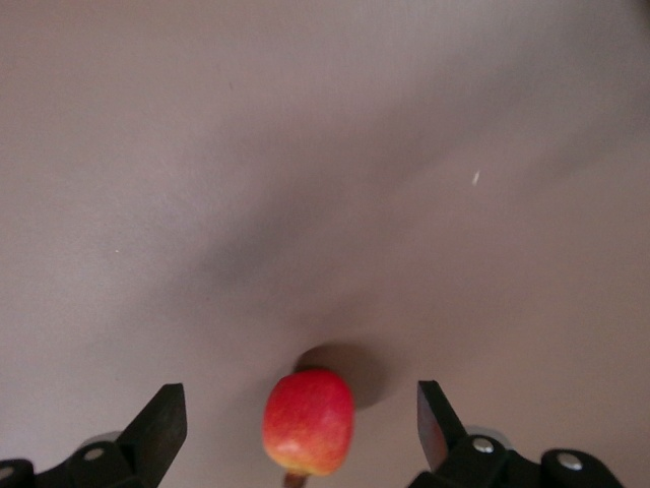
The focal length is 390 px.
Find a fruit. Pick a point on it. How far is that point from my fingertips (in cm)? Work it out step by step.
Where the fingertips would meet: at (301, 388), depth ≈ 16.4 cm
Fruit: at (308, 424), depth ≈ 28.9 cm
Forward = object depth - fingertip depth = 28.9 - 16.4 = 12.5 cm
Right of the fingertips ≈ -0.3 cm
Down from the fingertips ≈ 7.2 cm
Distance = √(forward² + right² + down²) = √(12.5² + (-0.3)² + 7.2²) = 14.4 cm
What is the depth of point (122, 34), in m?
0.242
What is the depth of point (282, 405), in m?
0.299
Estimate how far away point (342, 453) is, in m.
0.301
